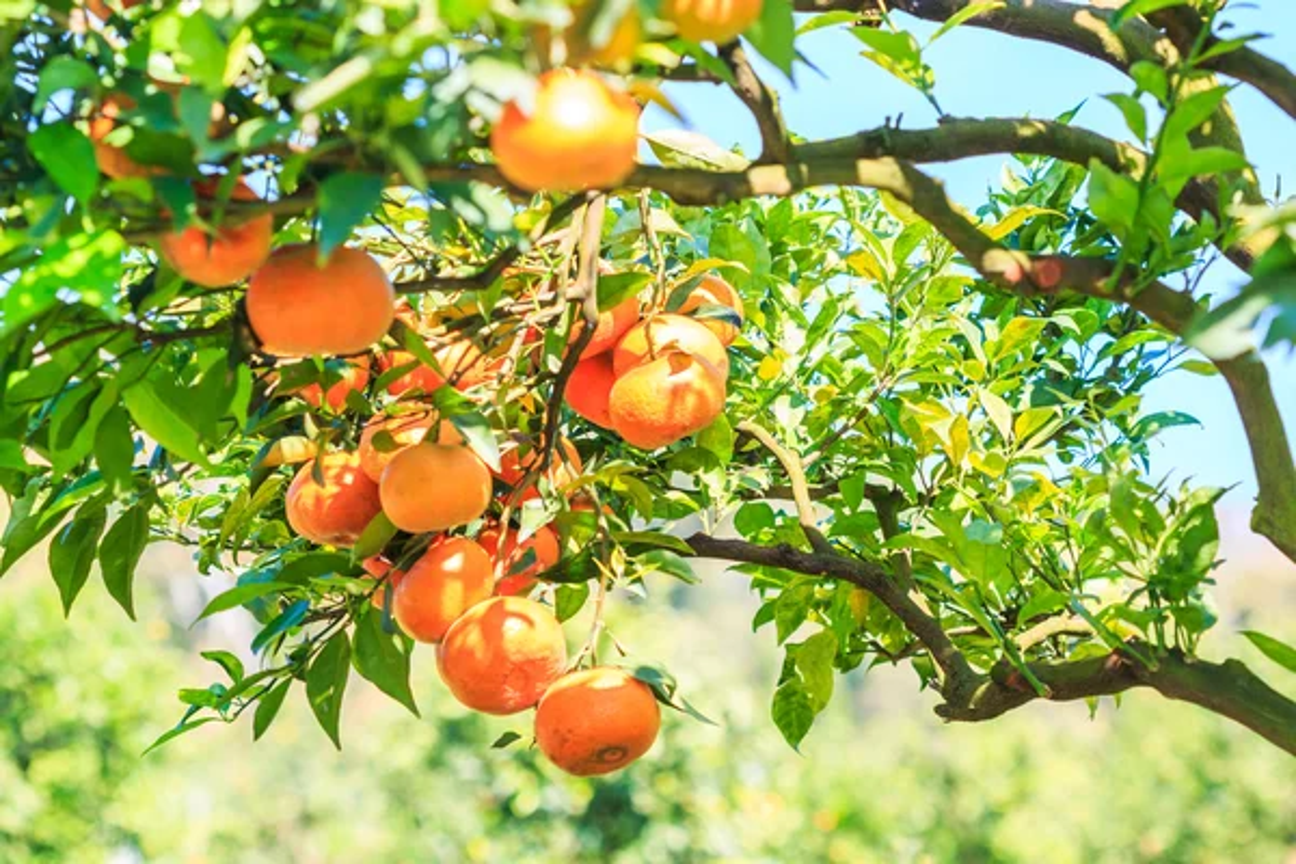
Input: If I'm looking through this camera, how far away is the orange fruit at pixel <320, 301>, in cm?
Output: 117.8 cm.
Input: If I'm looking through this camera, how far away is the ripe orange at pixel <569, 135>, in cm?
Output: 108.3 cm.
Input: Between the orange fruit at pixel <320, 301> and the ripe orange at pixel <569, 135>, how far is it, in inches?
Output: 6.8 in.
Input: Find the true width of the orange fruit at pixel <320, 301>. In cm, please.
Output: 7.3 cm.
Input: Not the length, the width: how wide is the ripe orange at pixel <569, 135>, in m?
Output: 0.068 m.
